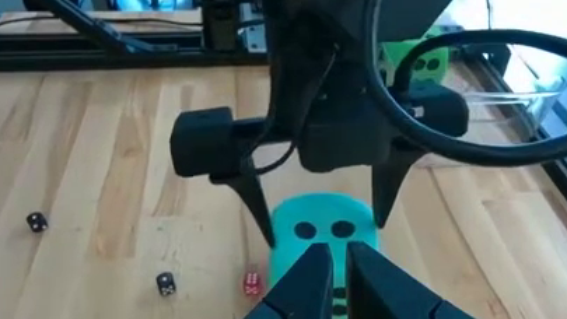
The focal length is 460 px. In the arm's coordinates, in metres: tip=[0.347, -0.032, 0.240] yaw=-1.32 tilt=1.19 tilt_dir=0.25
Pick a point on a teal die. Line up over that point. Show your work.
Teal die: at (319, 218)
Going straight down, the gripper lands: below the picture
Offset right in the picture: about 0.003 m
Offset up in the picture: about 0.176 m
Picture right, in the arm's axes = (cos(yaw), sin(yaw)) = (cos(-1.32), sin(-1.32)) = (0.248, -0.969)
Picture up, in the arm's axes = (-sin(yaw), cos(yaw)) = (0.969, 0.248)
Move = offset right * picture right + offset up * picture up = 0.003 * (0.248, -0.969) + 0.176 * (0.969, 0.248) = (0.171, 0.041) m
New position = tip + move = (0.347, -0.032) + (0.171, 0.041) = (0.518, 0.009) m
Length of the move = sqrt(0.171^2 + 0.041^2) = 0.176 m
Lined up already (within 0.02 m)? 0.176 >= 0.02, so no
